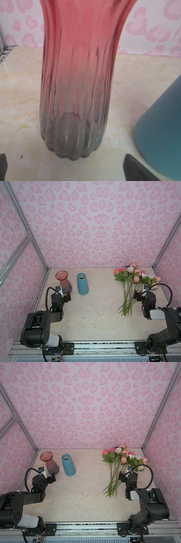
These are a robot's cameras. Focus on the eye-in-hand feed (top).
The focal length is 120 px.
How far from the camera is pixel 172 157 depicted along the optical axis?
176 mm

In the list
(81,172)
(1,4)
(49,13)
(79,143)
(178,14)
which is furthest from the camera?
(178,14)

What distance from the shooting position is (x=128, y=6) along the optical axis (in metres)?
0.075

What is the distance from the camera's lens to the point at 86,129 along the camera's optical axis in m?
0.140

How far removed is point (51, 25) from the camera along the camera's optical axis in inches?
3.00

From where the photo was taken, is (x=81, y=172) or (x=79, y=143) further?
(x=81, y=172)

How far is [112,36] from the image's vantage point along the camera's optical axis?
0.086 metres

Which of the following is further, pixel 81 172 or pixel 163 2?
pixel 163 2

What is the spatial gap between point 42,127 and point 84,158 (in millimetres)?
78

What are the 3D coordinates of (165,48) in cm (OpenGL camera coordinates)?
(25.0, 13.4, -48.7)

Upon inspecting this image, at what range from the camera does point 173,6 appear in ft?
1.332

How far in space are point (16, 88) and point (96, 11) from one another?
0.850ft

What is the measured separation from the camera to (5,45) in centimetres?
39.7

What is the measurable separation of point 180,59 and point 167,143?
372mm

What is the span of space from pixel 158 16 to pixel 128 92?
263mm

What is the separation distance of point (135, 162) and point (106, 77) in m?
0.063

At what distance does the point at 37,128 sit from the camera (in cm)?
19.9

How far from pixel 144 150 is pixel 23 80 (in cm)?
27.9

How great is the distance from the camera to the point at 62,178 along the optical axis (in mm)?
160

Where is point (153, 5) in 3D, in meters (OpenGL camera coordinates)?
(0.172, 0.226, -0.397)

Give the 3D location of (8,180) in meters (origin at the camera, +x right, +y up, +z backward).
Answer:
(-0.110, -0.115, -0.141)

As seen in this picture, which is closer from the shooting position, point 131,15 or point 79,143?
point 79,143

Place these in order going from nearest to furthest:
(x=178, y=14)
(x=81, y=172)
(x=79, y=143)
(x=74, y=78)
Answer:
(x=74, y=78), (x=79, y=143), (x=81, y=172), (x=178, y=14)
